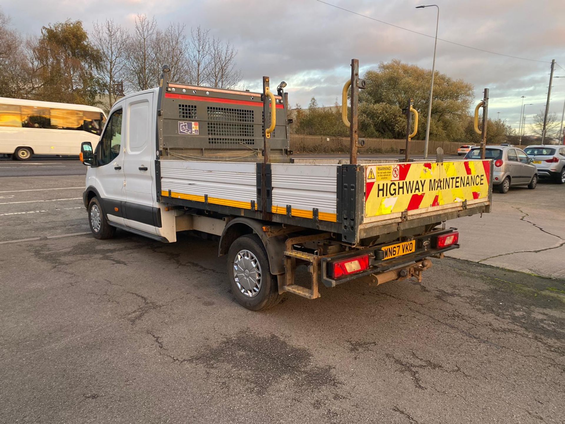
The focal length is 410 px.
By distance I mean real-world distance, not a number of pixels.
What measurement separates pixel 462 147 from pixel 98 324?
39.9 meters

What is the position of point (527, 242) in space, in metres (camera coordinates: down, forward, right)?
(0.55, 7.52, 4.47)

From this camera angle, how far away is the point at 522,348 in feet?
11.9

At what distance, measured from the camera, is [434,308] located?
452 centimetres

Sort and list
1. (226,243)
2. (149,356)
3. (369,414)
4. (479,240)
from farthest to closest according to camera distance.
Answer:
(479,240), (226,243), (149,356), (369,414)

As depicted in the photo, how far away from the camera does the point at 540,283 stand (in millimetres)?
5398

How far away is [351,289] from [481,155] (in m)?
2.26

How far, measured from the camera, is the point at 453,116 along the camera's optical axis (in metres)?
46.9

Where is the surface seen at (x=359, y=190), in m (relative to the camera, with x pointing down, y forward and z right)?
(-0.16, 3.15, 0.59)

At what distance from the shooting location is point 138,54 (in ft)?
100

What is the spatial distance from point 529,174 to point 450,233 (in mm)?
13024

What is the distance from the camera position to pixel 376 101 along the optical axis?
47000 millimetres

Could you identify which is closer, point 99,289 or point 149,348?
point 149,348

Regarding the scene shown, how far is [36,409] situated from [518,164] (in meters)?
15.9

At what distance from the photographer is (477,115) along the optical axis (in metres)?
4.73

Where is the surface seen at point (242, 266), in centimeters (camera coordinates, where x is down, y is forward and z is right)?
(59, 446, -43)

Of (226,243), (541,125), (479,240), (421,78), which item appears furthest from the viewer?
(541,125)

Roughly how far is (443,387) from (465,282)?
2697 millimetres

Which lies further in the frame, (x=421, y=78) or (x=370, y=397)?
(x=421, y=78)

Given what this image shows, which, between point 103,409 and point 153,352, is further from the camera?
point 153,352

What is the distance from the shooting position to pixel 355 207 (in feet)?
10.4

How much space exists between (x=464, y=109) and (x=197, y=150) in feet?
156

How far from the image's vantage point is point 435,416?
2689 mm
